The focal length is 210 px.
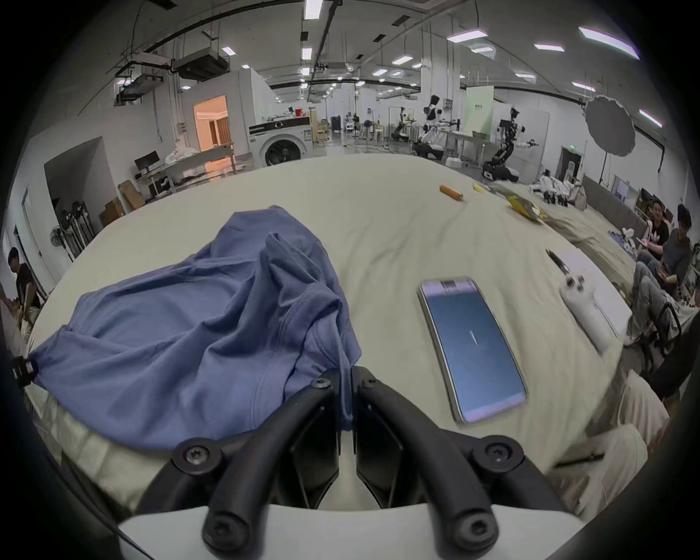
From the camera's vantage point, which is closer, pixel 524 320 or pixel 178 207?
pixel 524 320

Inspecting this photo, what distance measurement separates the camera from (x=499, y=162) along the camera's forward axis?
2784mm

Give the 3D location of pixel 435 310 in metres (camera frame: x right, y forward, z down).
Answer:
(0.085, 0.196, 0.030)

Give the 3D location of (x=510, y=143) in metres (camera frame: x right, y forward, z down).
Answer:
(2.906, 2.453, -2.496)

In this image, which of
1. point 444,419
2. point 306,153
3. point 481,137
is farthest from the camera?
point 481,137

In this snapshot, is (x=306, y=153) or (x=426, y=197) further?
(x=306, y=153)

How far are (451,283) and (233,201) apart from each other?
57.9 centimetres

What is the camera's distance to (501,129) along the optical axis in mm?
2483

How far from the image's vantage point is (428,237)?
314mm

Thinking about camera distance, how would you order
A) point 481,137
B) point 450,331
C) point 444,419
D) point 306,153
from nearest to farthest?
point 444,419
point 450,331
point 306,153
point 481,137

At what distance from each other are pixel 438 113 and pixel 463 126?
1096 millimetres

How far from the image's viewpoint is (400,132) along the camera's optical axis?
21.738ft

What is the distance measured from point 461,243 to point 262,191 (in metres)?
0.541

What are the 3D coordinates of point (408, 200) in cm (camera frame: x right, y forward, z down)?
(13.2, 43.4, -18.0)

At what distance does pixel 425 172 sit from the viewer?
0.654 m

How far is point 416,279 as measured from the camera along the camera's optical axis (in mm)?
244

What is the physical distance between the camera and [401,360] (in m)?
0.170

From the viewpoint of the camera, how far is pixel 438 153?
3877 millimetres

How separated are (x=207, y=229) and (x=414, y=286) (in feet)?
1.426

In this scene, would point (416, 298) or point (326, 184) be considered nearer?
point (416, 298)

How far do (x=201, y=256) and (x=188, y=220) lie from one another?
0.313 meters

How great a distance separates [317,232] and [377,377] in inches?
9.93

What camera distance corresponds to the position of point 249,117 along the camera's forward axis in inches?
177.86
